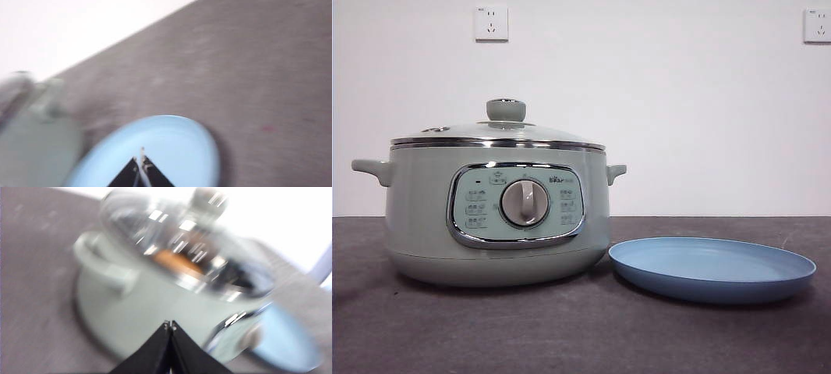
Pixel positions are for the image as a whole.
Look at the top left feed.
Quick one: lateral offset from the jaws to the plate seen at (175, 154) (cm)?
I'd say 4.1 cm right.
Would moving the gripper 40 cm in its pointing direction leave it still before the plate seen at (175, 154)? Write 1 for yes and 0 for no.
0
